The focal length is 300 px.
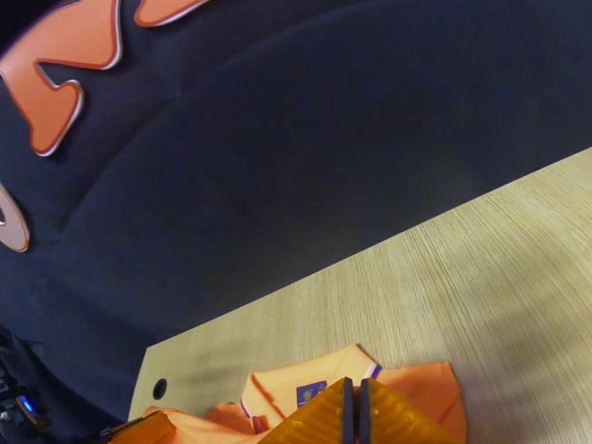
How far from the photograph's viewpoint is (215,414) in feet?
0.94

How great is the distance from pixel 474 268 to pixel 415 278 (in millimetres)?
66

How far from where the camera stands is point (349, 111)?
246mm

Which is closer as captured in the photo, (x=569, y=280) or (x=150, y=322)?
(x=569, y=280)

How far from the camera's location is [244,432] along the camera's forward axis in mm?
242

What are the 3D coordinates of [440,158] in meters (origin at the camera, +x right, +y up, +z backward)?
(0.147, 0.080, -0.275)

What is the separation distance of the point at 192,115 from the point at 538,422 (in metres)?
0.39

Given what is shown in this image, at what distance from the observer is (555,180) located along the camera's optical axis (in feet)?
0.83

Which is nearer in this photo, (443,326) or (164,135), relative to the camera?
(443,326)

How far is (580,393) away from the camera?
90 mm

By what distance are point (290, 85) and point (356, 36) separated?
76mm

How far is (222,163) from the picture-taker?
0.916ft

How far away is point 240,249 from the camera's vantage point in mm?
362

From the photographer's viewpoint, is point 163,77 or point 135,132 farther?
point 135,132

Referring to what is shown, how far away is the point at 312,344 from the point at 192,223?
208 millimetres

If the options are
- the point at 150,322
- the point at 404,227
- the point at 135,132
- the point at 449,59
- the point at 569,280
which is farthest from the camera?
the point at 150,322

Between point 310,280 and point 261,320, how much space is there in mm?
95

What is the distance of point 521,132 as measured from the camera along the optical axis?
24.2cm

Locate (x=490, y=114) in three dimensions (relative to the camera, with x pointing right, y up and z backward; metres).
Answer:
(0.187, 0.133, -0.233)

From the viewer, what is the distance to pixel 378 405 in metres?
0.10

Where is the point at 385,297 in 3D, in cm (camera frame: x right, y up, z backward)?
(9.3, -9.0, -29.1)

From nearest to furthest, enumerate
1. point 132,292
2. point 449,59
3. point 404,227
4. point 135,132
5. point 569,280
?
point 569,280 → point 449,59 → point 135,132 → point 404,227 → point 132,292

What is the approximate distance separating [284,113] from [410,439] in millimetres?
270
